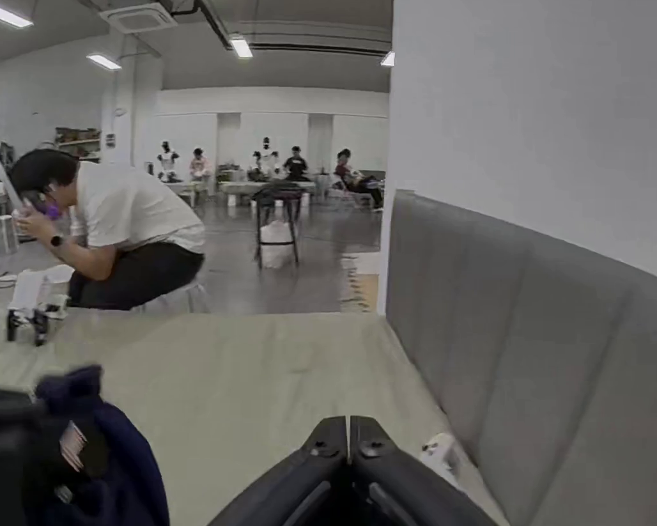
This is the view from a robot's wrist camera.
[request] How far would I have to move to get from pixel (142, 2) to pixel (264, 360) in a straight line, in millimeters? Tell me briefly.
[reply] roughly 5750 mm
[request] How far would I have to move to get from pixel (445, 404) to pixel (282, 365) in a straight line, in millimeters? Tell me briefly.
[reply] roughly 369 mm
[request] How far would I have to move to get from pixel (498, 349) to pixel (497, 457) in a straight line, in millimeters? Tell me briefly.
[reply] roughly 158 mm
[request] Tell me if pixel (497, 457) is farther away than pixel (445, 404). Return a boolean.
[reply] False
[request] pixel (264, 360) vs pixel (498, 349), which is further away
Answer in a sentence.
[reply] The farther one is pixel (264, 360).
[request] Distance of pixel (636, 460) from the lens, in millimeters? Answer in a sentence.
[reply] Pixel (636, 460) sits about 201 mm away.
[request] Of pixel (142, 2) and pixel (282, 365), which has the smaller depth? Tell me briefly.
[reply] Should be pixel (282, 365).
